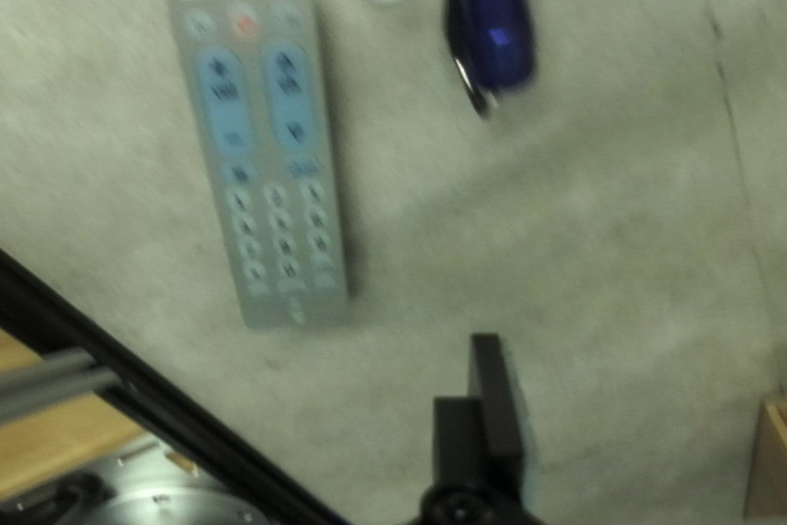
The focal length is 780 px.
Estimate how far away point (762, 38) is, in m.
0.32
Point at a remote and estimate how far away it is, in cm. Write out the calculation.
Position in the image: (261, 162)
Edge pixels: (205, 160), (332, 144)
Size in the image = sqrt((332 - 205)^2 + (160 - 144)^2) = 128 px
Physical size: about 4.9 cm
Depth = focal length * physical size / size in the image = 780 * 4.9 / 128 = 29.9 cm
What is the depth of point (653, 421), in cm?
51.8
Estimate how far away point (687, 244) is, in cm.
40.1
